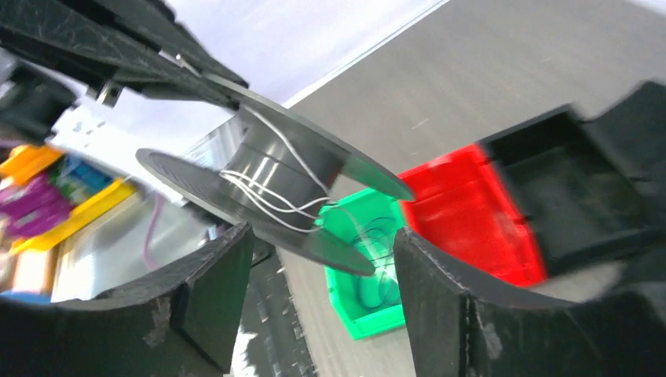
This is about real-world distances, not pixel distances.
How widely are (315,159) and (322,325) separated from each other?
34.5 cm

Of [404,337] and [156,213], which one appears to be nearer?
[404,337]

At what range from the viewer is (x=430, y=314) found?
9.7cm

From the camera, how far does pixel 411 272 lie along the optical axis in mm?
118

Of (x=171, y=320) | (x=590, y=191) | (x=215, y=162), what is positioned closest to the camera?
(x=171, y=320)

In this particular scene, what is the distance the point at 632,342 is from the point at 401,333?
44.9cm

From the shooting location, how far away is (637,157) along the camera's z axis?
0.411 metres

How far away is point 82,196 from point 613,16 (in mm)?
1142

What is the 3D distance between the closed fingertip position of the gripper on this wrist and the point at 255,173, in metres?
0.100

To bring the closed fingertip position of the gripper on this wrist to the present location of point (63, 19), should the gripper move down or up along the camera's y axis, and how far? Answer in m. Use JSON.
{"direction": "up", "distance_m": 0.099}

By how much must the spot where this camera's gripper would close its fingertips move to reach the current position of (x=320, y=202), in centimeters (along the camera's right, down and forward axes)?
(-0.3, -1.1, 9.9)

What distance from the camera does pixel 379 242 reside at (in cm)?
51.9

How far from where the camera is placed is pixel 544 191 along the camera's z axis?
1.485 feet

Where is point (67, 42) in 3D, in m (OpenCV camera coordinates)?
(-0.125, -0.072, 0.161)

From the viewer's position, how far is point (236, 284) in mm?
124

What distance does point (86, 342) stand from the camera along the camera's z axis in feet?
0.169

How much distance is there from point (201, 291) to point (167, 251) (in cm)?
71.1

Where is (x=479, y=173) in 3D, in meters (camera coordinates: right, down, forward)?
(0.201, -0.025, 0.452)

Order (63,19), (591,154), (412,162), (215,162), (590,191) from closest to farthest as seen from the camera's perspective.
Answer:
(63,19)
(591,154)
(590,191)
(412,162)
(215,162)

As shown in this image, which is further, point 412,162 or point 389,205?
point 412,162

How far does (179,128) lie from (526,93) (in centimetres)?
72.9

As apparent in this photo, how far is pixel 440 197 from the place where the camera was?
0.511 m

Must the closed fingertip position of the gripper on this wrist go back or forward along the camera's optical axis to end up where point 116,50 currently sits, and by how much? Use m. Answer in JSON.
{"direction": "forward", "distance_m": 0.020}

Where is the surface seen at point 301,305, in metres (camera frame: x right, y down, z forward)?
(-0.043, 0.176, 0.531)

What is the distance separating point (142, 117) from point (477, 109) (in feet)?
2.285

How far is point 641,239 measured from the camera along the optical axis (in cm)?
35.3

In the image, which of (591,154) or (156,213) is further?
(156,213)
